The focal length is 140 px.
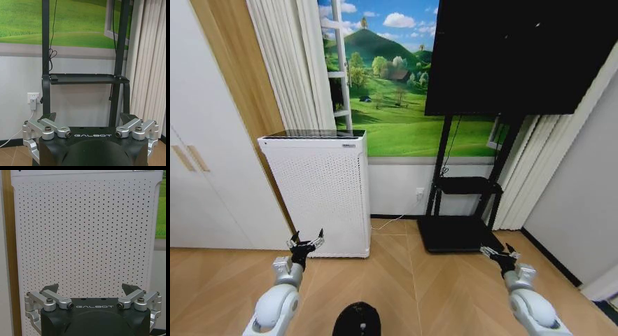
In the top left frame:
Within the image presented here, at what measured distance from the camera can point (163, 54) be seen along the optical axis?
1.020m

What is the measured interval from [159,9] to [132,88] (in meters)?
0.575

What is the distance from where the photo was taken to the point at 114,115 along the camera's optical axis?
106.9 cm

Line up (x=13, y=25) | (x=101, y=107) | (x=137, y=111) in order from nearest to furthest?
(x=13, y=25) < (x=137, y=111) < (x=101, y=107)

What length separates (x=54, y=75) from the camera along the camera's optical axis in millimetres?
865

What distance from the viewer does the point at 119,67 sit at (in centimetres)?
98.7

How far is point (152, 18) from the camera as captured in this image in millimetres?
937

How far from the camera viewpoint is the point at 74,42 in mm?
978

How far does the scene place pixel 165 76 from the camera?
1.068 meters

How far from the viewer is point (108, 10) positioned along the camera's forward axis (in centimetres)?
98.5

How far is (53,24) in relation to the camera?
91.4 centimetres

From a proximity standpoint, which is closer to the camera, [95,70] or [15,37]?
[15,37]

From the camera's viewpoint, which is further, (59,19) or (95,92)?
(95,92)

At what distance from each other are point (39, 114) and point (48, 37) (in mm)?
580

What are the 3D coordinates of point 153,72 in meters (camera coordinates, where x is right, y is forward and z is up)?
(0.540, 1.035, 0.081)

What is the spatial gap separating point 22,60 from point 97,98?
24.96 inches

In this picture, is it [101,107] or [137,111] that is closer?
[137,111]

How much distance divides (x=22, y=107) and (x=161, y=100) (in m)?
1.097

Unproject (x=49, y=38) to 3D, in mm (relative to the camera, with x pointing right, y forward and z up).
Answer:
(-228, 933, 305)

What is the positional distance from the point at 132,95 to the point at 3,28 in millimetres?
1005

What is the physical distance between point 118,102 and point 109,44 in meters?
0.490

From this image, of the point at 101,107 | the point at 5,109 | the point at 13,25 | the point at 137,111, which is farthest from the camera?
the point at 101,107

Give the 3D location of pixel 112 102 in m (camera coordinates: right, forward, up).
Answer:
(0.227, 1.056, -0.155)
